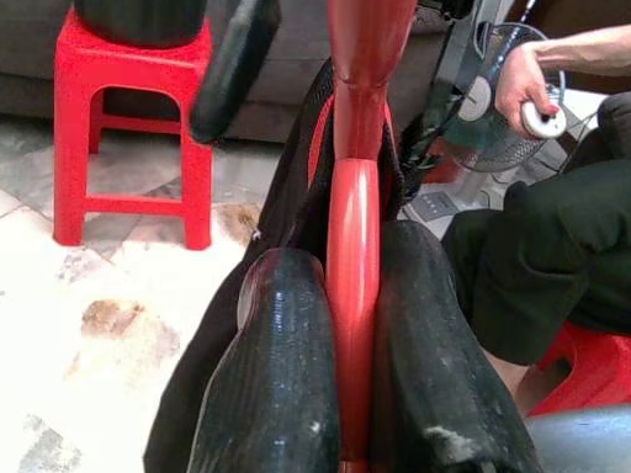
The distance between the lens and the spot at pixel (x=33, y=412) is 801 mm.
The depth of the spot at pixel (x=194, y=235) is 1146 mm.
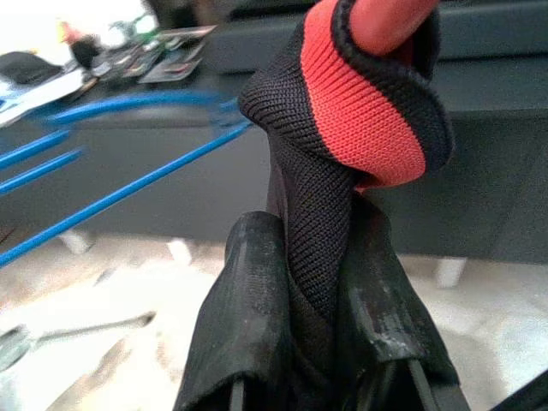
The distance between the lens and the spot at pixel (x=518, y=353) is 749 mm.
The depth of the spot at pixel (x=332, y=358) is 66 mm.
